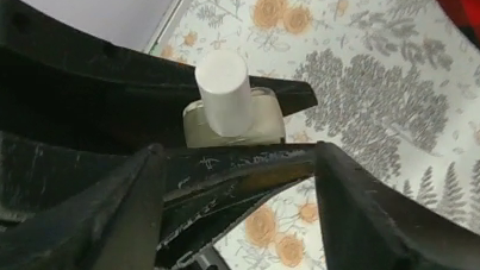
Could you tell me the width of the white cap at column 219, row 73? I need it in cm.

1.5 cm

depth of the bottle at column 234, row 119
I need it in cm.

17.3 cm

